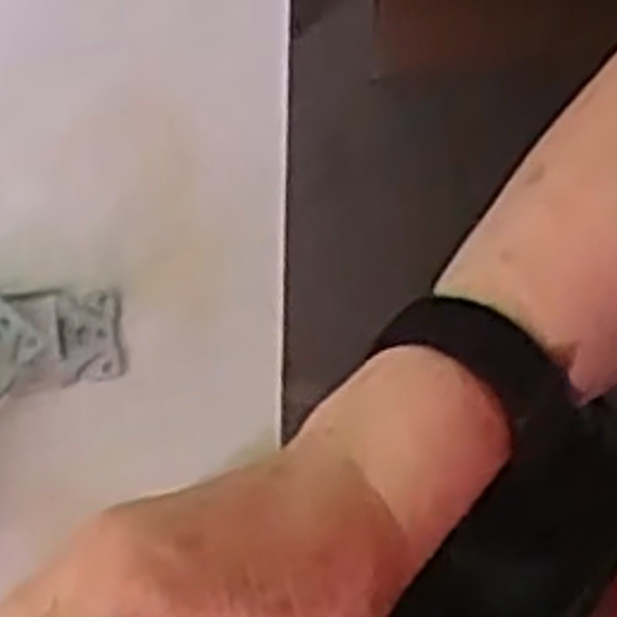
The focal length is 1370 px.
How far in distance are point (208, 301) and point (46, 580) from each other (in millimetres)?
120

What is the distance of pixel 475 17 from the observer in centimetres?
107.4

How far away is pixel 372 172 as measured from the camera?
1.258 m

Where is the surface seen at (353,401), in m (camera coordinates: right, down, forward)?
(0.013, 0.028, 0.416)

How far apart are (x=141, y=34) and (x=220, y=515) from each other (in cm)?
21.4

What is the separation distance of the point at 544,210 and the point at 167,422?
0.140 meters

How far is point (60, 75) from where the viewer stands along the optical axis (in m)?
0.502

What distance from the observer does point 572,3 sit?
1103mm

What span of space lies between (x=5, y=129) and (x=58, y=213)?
0.141 feet

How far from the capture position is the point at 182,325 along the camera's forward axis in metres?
0.461

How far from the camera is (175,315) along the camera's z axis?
0.461 m

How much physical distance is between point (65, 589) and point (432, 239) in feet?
3.141

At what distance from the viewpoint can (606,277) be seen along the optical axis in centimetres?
42.3

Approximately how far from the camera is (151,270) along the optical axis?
47.2 centimetres

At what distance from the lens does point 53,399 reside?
45.3 centimetres

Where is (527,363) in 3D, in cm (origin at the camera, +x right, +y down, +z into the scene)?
(6.5, 1.6, 41.9)

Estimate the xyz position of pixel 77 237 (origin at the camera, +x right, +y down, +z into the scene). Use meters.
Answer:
(-0.081, -0.025, 0.475)
